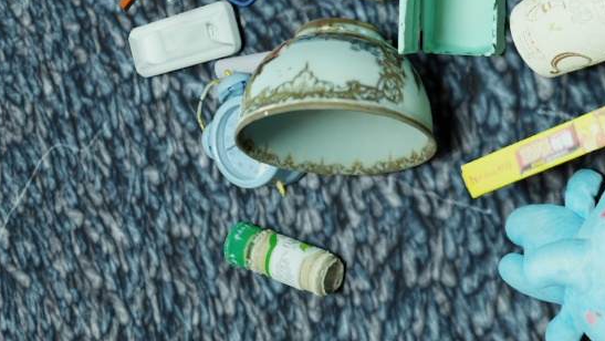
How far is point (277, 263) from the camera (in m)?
0.876
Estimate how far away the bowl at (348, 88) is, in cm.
79.9
